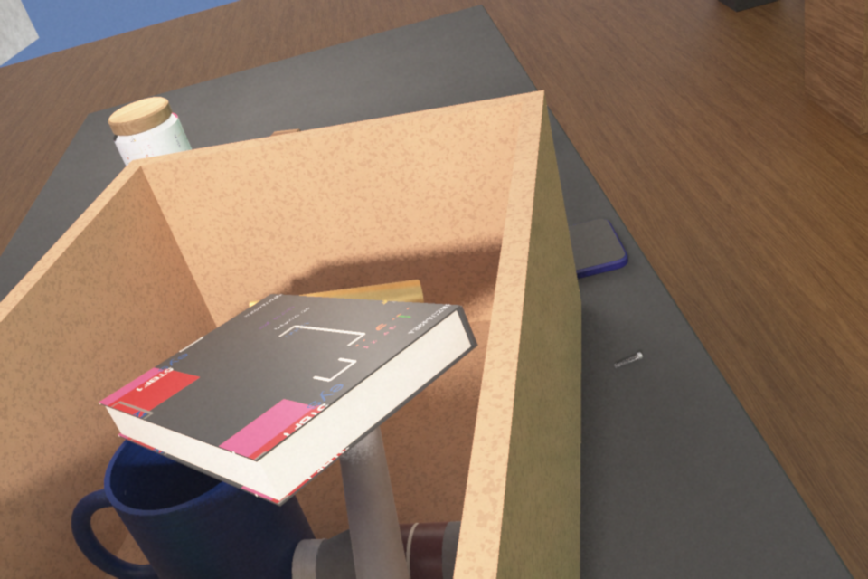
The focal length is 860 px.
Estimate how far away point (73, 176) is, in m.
1.127
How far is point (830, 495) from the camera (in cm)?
122.5
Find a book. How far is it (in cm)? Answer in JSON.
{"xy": [289, 386], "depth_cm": 37.5}
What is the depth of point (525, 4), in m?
3.446
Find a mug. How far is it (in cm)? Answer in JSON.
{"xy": [192, 529], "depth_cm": 41.1}
